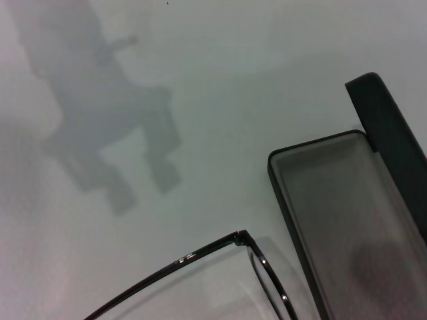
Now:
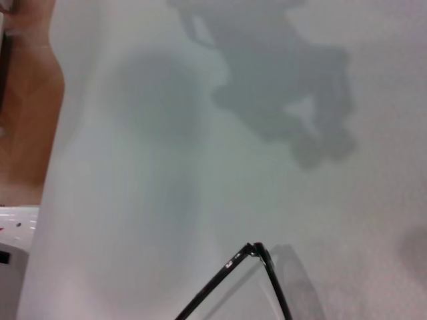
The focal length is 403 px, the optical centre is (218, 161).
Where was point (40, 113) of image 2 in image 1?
out of view
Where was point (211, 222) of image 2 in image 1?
[56, 273]
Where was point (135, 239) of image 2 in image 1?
out of view
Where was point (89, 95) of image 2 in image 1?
out of view
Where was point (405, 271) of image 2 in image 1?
[243, 275]
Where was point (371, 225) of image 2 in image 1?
[208, 240]
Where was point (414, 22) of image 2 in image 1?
[222, 57]
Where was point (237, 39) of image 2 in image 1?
[68, 95]
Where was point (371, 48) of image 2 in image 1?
[189, 84]
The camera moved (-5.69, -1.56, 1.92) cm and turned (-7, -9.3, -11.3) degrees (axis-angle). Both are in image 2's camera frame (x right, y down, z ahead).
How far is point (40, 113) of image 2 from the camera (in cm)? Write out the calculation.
In image 1: out of view, so can't triangulate
Depth by eye ≈ 149.1 cm
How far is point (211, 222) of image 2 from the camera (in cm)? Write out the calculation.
In image 1: (56, 273)
Lens distortion: small
Corrected for the turn = (56, 273) rotated by (7, 9.3, 11.3) degrees = (118, 192)
Disparity in x = 118 − 211 = -93 px
Pixels from centre = 118 − 218 = -100 px
Depth = (focal length × move right − pixels from centre × move ahead) ÷ disparity = (403 × (-5.69) − (-100) × 1.92) ÷ (-93) = (-2293.07 − (-192)) ÷ (-93) = -2101.07 ÷ (-93) = 22.6 cm
